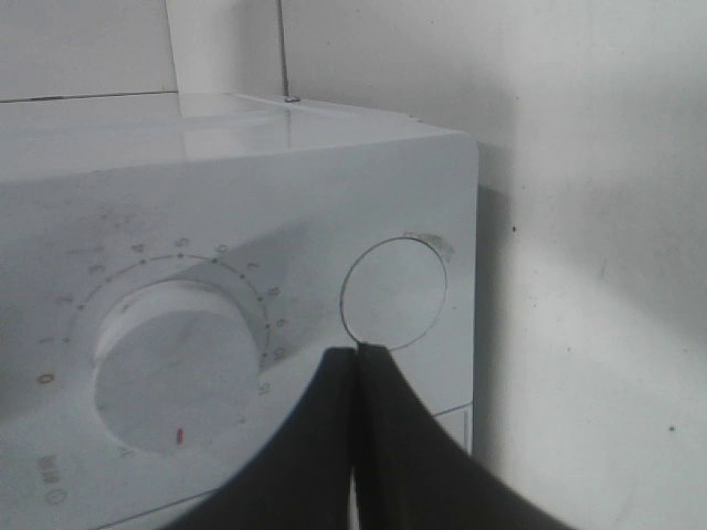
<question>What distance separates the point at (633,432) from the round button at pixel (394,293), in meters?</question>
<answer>0.073m</answer>
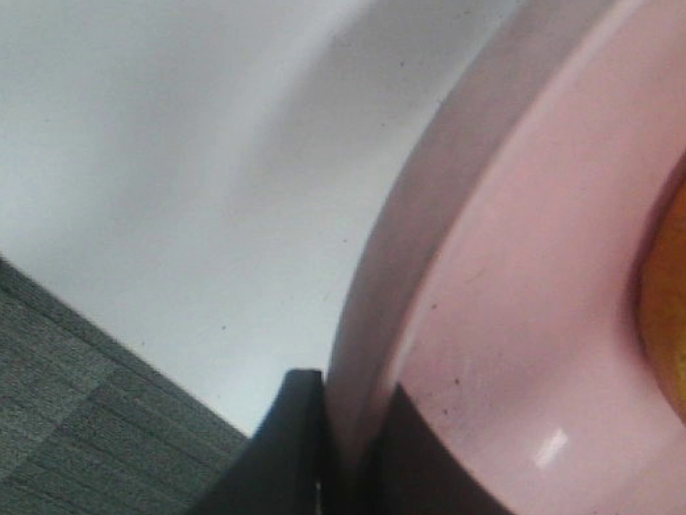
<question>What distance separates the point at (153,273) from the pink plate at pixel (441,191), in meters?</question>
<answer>0.152m</answer>
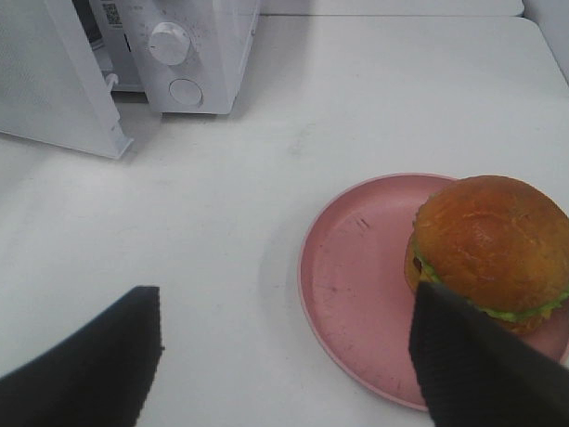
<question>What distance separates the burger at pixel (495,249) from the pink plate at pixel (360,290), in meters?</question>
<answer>0.123m</answer>
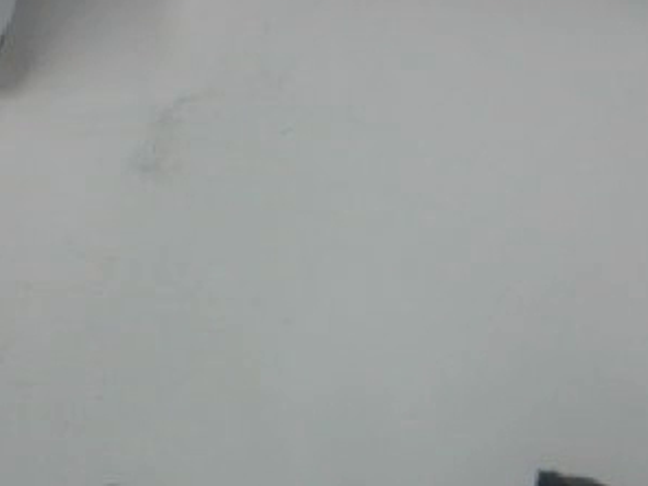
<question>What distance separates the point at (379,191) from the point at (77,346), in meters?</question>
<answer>0.156m</answer>
